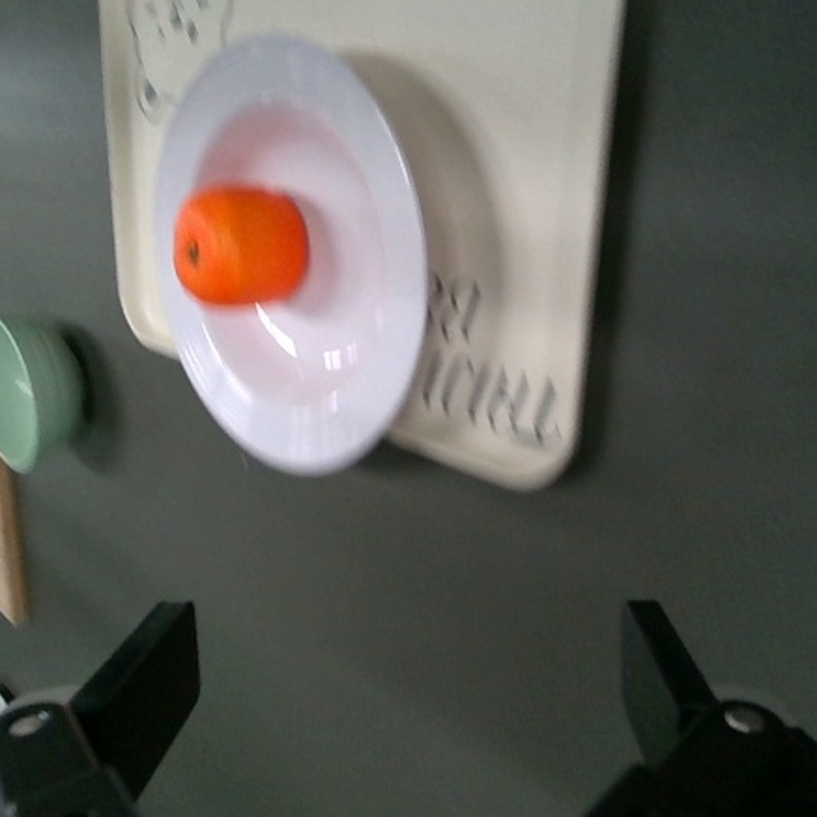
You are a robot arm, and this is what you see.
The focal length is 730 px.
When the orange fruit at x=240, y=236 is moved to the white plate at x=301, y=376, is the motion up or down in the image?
Down
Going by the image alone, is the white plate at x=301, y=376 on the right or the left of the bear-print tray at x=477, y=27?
Left
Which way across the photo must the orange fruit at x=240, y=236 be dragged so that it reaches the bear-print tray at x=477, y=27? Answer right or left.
Right
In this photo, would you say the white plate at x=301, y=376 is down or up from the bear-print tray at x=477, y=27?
Down
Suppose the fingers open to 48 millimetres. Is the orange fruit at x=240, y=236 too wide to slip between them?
Yes
